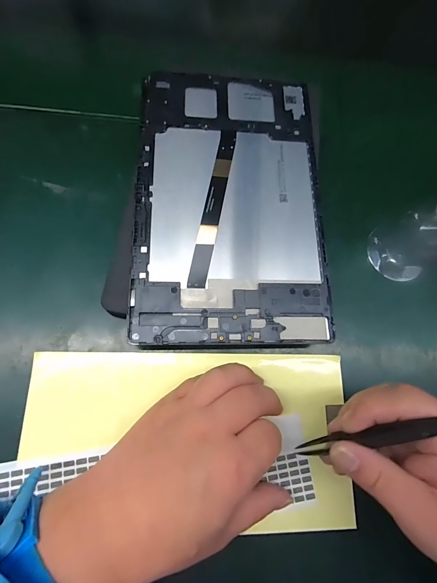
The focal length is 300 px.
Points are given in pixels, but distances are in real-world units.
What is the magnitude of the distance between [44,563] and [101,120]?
0.319 metres

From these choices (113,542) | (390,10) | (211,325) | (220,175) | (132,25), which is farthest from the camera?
(132,25)

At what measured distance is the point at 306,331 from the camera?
223 millimetres

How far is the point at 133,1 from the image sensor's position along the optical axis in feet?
2.306

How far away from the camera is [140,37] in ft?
2.471

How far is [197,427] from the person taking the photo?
0.176 m

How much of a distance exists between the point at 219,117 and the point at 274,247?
0.414 feet

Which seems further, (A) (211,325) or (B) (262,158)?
(B) (262,158)

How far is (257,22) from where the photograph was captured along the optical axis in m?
0.766

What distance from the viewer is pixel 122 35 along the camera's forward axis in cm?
74.4

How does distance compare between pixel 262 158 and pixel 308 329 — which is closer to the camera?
pixel 308 329

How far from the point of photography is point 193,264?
0.228 meters

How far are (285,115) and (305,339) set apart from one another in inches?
7.81

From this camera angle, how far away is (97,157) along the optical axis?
0.270 m

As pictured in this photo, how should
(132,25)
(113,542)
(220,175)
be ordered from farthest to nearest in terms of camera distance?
(132,25) → (220,175) → (113,542)

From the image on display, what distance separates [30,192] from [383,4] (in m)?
0.817

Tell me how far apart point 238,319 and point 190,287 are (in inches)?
1.66

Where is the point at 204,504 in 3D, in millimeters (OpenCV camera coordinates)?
(-7, 109, 154)

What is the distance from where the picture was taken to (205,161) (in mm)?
254

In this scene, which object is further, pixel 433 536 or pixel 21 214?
pixel 21 214

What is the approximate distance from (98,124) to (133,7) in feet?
2.230

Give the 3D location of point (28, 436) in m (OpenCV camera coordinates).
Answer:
(-0.135, 0.102, 0.214)

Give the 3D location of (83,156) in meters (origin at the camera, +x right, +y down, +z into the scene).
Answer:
(-0.120, -0.120, 0.268)
